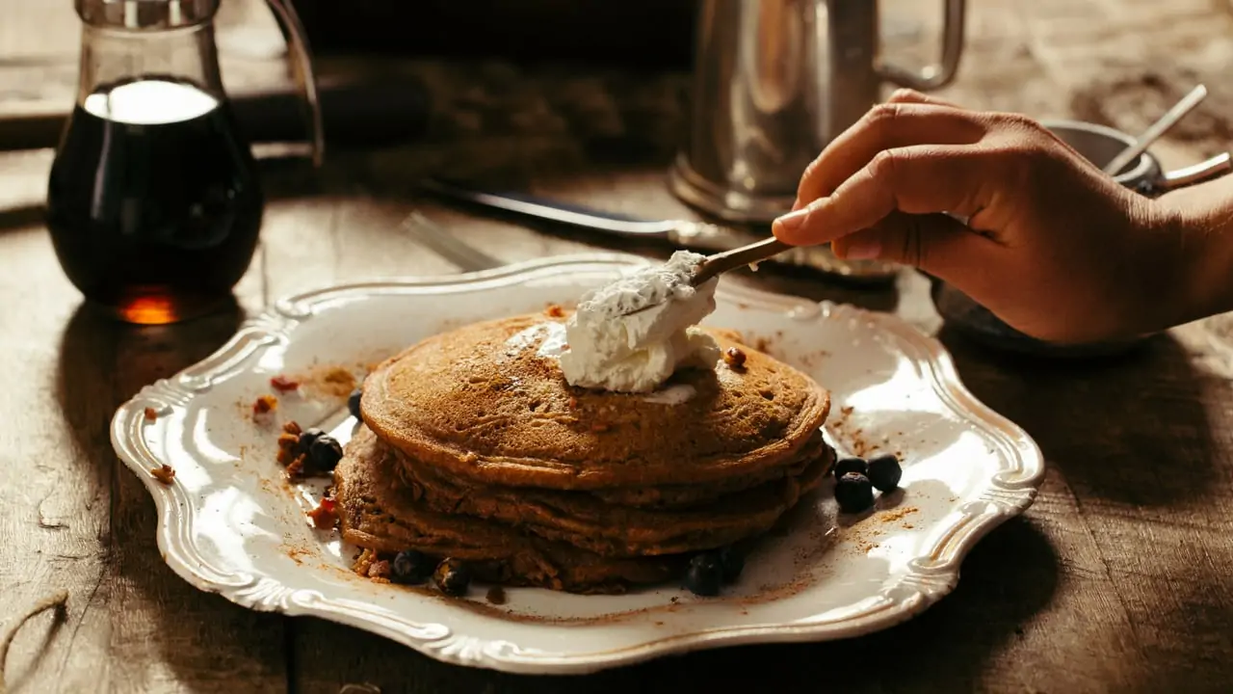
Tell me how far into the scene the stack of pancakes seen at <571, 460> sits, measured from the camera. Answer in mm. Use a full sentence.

From the lens, the stack of pancakes seen at <571, 460> is about 577 millimeters away.

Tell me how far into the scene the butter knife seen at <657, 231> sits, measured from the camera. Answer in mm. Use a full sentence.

From the lens, the butter knife seen at <657, 231> is about 803 millimeters away.

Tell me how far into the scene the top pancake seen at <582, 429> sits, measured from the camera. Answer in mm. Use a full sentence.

From the lens, the top pancake seen at <582, 429> is about 585 millimeters away.

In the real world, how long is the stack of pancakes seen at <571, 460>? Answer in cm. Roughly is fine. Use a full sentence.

Based on the photo, the length of the stack of pancakes seen at <571, 460> is estimated at 14 centimeters.

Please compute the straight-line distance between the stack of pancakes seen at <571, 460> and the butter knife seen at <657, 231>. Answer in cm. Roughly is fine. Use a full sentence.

As the crow flies, the stack of pancakes seen at <571, 460> to the butter knife seen at <657, 231> is 24 centimeters.

